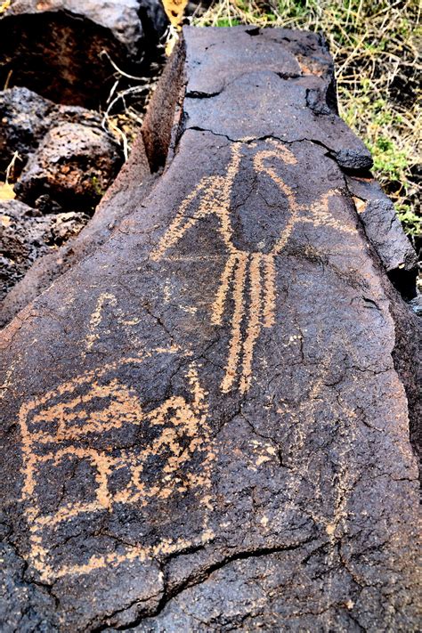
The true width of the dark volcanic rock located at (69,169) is 0.18 metres.
